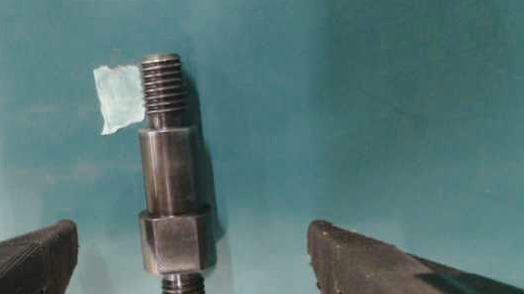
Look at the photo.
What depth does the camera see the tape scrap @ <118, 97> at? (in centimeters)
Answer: 17.3 centimeters
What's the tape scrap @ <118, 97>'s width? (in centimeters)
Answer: 1.2 centimeters
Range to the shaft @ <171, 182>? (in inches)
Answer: 6.5 inches
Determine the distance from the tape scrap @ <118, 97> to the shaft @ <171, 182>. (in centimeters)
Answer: 2.8 centimeters
